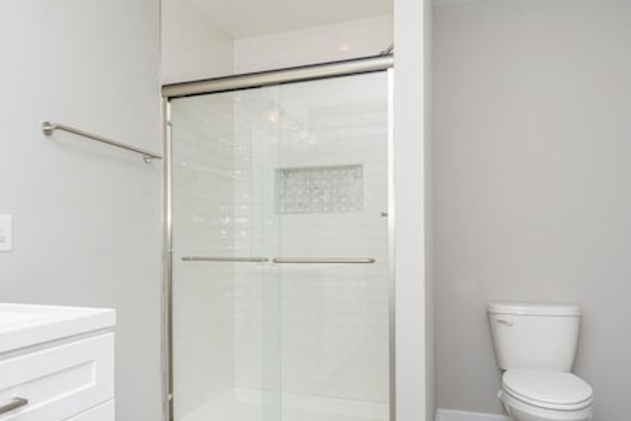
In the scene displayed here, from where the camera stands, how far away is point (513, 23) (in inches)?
114

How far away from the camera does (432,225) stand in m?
2.73

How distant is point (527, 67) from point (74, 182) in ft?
7.99

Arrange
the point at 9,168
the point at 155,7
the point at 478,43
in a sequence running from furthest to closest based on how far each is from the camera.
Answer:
1. the point at 478,43
2. the point at 155,7
3. the point at 9,168

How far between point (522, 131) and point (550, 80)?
0.30 meters

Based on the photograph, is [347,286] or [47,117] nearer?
[47,117]

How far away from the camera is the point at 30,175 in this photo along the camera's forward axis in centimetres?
169

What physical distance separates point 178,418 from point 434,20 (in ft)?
8.80

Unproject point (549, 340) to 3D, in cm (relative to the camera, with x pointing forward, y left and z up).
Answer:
(252, -118, -66)

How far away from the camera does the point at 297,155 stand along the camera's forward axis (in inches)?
100

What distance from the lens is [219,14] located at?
2971mm

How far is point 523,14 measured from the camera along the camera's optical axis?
2.88m

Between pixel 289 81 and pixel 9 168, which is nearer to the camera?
pixel 9 168

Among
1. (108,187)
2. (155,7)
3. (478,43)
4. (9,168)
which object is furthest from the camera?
(478,43)

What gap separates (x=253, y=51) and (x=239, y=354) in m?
1.99

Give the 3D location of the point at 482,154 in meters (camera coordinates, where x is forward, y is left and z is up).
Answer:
(2.88, -0.95, 0.31)

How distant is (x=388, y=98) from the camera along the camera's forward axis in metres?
2.19

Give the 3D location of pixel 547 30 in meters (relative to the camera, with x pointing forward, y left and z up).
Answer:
(2.84, -1.26, 0.98)

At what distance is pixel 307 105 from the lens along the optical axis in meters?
2.47

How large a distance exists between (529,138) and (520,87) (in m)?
0.29

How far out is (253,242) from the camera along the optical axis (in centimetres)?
257

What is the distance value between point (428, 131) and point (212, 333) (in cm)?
160

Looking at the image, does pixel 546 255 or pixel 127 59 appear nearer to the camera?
pixel 127 59
